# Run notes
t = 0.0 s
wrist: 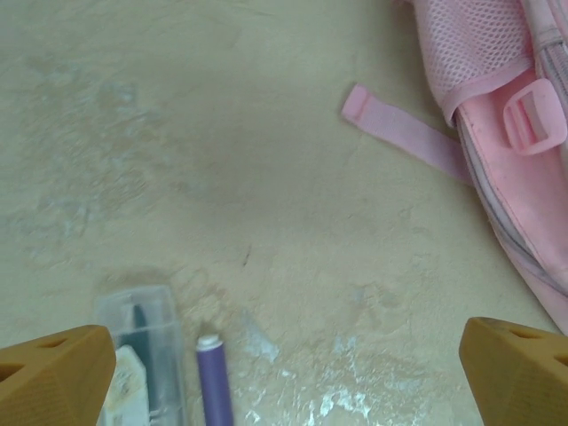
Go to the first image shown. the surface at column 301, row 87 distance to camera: 23.3 centimeters
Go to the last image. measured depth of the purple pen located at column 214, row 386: 19.2 centimeters
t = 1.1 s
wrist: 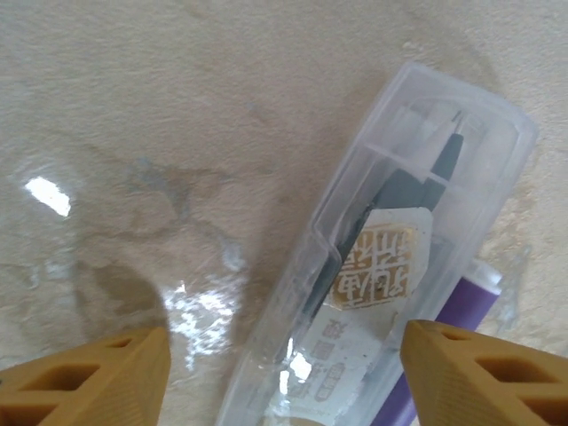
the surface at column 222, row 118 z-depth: 8.2 centimeters
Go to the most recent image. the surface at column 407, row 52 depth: 8.7 centimeters
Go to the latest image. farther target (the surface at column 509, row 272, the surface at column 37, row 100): the surface at column 509, row 272
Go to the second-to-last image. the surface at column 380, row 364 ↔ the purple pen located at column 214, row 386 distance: 10.0 centimeters
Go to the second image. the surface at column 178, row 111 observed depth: 7.9 centimeters
